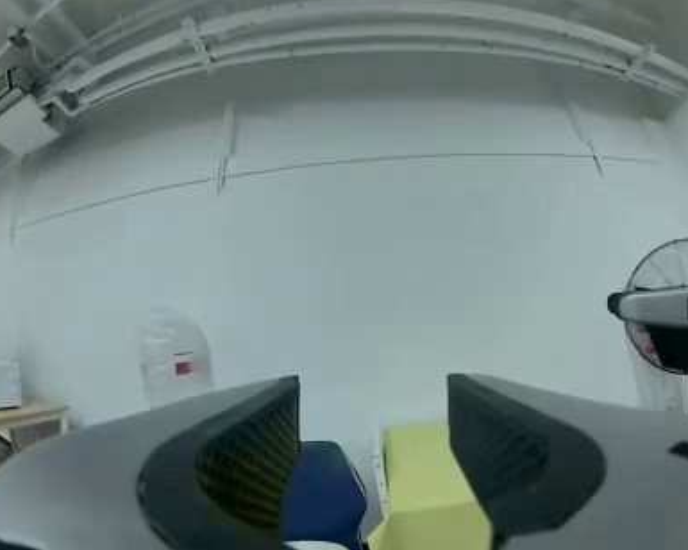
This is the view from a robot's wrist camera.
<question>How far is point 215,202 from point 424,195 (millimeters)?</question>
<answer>1215</answer>
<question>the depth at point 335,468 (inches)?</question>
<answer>35.6</answer>
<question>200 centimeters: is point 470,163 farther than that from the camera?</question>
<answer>No.</answer>
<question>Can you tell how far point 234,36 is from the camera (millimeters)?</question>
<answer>1171</answer>
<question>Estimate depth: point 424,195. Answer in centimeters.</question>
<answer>137.8</answer>
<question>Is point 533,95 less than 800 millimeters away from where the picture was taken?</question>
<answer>No.</answer>
